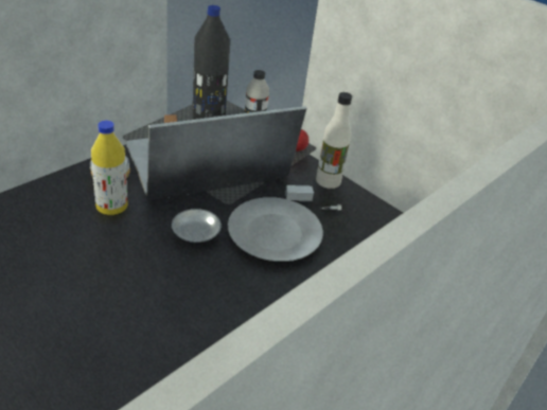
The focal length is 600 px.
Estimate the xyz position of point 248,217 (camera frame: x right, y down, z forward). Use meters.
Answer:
(-0.053, 0.027, 1.277)

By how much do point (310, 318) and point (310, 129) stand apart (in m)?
1.673

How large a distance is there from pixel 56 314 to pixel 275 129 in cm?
56.7

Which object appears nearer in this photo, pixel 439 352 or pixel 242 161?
pixel 439 352

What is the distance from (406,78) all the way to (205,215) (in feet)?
2.356

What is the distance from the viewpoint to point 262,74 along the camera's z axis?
1.495 m

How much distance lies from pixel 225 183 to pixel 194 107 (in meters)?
0.287

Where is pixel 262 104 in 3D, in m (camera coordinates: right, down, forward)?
(-0.029, -0.260, 1.531)

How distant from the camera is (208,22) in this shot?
4.560 feet

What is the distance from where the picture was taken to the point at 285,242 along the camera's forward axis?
1.235 meters

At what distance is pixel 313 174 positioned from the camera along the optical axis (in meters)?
1.439

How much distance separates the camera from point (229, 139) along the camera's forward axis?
1241 mm

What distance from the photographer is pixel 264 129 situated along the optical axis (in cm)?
125.8

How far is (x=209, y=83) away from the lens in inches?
57.45

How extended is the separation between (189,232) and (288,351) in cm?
92.3

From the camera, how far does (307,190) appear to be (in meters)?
1.346

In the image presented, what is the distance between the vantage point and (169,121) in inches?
59.80

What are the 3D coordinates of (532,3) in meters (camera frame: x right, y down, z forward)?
(0.569, -0.442, 1.302)

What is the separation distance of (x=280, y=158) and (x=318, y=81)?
0.584 meters
